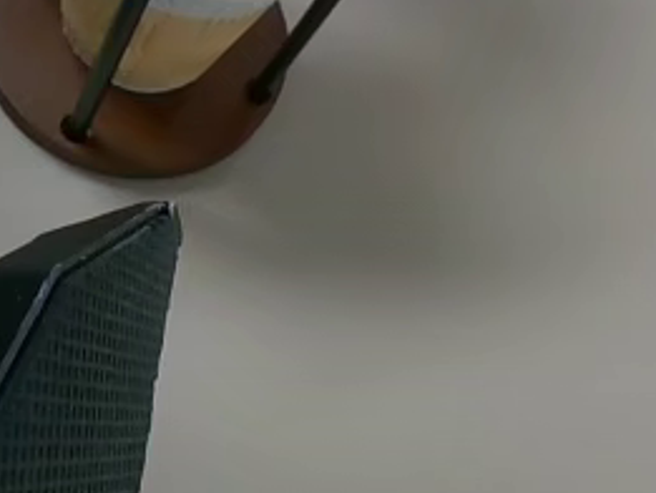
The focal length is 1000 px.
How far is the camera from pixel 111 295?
8.7 cm

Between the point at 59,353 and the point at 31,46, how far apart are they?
0.888 ft

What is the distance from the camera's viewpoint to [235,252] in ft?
1.12

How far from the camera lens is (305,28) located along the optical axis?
0.30 meters

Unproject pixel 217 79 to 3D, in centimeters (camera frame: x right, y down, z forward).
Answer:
(-3.8, -5.8, 34.6)

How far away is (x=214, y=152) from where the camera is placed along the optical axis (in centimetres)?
34.2

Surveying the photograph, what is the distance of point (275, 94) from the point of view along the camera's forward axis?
13.88 inches

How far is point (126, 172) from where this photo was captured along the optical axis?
0.33 m

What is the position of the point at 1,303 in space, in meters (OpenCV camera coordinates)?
(-0.024, 0.004, 0.076)

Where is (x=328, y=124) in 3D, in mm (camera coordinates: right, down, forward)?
(0, -45, 367)

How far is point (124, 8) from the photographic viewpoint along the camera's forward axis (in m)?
0.24

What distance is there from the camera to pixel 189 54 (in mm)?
299

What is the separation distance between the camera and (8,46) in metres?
0.32
